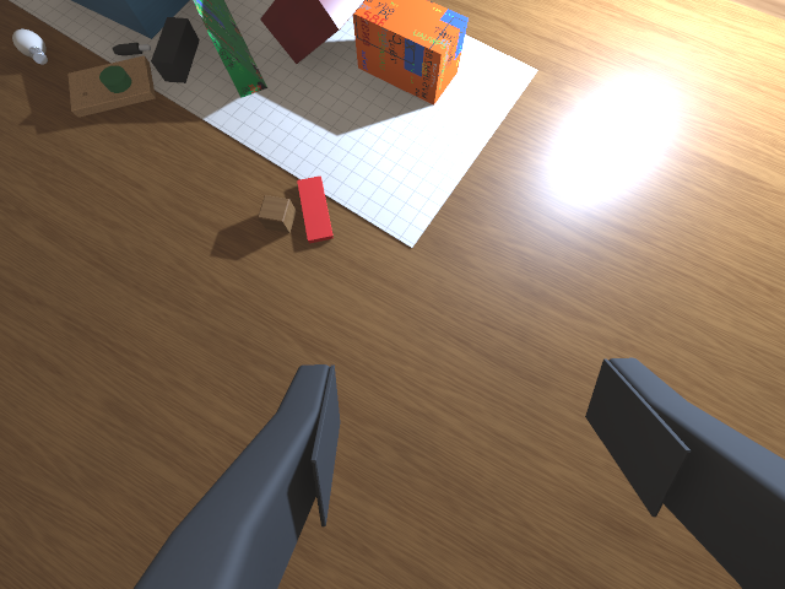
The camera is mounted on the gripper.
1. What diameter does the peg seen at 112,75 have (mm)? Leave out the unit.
25
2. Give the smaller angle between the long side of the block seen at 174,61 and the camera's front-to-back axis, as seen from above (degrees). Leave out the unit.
5
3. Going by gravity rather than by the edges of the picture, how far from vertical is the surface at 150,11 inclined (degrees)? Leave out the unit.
0
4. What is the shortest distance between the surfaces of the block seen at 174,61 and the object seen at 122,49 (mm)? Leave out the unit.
24
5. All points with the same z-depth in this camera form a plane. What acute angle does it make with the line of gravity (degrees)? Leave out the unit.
74
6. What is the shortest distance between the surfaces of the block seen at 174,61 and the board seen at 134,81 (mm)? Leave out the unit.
12
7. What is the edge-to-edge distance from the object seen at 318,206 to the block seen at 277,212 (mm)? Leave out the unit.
7
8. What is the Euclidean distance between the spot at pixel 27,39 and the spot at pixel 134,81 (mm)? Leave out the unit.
120
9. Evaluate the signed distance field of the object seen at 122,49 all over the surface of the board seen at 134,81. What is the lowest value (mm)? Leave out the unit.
11
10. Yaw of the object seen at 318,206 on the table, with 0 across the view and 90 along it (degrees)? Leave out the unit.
77
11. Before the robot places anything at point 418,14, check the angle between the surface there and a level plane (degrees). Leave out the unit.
0
